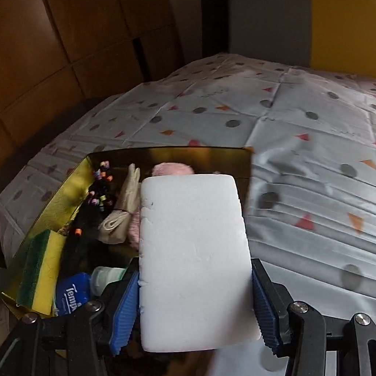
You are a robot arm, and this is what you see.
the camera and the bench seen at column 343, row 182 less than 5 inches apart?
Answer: no
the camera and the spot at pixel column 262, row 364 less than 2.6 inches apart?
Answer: no
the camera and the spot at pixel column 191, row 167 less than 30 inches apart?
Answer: yes
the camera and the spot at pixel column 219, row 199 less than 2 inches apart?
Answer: no
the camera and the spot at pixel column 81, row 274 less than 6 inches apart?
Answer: no
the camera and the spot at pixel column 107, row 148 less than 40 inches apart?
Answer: yes
